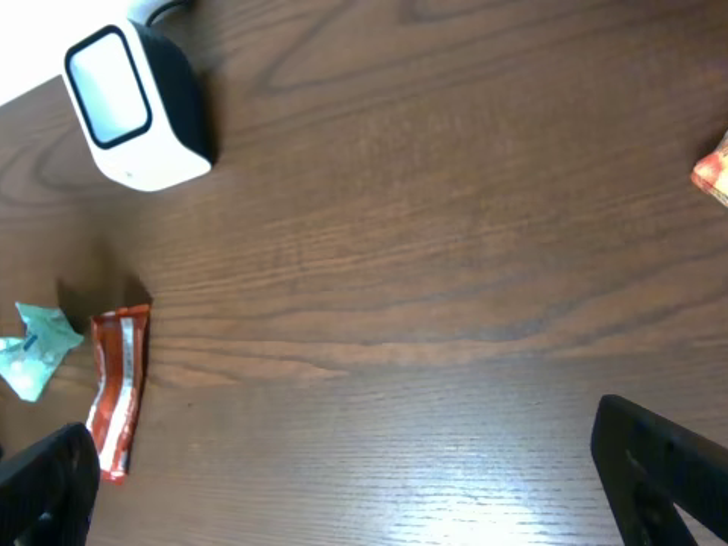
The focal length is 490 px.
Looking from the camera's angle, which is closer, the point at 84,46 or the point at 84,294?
the point at 84,46

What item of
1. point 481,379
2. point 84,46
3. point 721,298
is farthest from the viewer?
point 84,46

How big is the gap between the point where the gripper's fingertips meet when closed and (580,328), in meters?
0.258

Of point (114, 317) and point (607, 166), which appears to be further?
point (114, 317)

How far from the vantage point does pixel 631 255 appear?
303 mm

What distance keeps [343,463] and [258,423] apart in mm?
80

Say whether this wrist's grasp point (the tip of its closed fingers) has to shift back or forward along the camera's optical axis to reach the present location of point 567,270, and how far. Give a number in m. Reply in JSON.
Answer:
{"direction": "forward", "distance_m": 0.221}

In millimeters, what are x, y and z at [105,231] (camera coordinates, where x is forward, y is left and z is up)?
(478, 262, 42)

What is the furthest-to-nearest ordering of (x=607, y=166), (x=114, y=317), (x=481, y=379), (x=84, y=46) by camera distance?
(x=114, y=317) > (x=84, y=46) > (x=481, y=379) > (x=607, y=166)

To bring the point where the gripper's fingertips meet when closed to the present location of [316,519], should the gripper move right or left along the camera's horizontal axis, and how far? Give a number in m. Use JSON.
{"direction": "left", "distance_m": 0.031}

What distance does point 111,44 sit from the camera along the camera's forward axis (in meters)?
0.363

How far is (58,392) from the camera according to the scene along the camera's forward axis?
501 millimetres

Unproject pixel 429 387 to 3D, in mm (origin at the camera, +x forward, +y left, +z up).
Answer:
(347, -45, -80)

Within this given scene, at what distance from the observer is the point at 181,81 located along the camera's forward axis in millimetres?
405

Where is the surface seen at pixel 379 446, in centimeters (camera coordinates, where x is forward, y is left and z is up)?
(36.1, -1.1, -12.7)

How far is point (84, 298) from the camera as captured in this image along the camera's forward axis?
0.488 m

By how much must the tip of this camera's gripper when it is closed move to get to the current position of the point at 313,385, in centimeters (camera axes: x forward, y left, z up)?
(28.9, 3.3, -5.4)

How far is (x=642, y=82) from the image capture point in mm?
302

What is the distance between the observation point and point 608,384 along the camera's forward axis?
305mm

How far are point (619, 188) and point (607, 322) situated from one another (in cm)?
8.1

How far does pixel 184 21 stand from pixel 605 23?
0.352 metres

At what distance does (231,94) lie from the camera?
0.421 m

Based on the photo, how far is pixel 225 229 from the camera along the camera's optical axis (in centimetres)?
41.9

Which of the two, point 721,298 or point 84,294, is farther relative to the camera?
point 84,294

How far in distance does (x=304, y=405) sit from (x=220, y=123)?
0.826ft

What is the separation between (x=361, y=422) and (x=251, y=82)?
293 mm

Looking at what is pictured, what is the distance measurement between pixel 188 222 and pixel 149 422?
19.2cm
